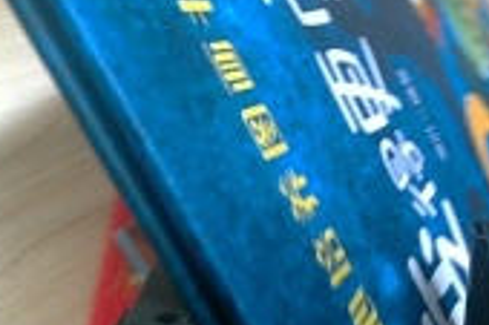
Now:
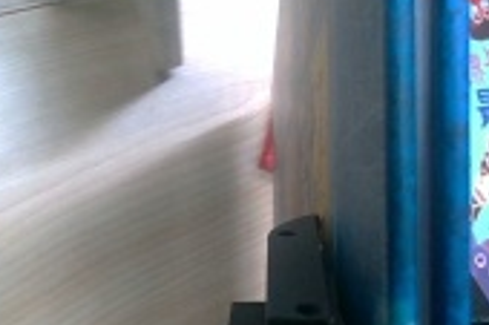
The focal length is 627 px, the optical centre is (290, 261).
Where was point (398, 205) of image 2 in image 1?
moved
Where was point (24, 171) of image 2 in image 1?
out of view
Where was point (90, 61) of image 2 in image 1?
out of view
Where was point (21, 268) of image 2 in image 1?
out of view
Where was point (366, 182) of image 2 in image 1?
moved
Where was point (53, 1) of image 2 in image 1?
out of view
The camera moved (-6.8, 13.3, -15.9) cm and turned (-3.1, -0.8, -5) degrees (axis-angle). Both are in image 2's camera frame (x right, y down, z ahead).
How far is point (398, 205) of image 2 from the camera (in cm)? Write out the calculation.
Same point in image 1: it moved, so can't triangulate
Estimated depth: about 6.6 cm
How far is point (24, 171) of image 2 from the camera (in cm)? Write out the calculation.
Same point in image 1: out of view, so can't triangulate
Estimated depth: about 31.2 cm
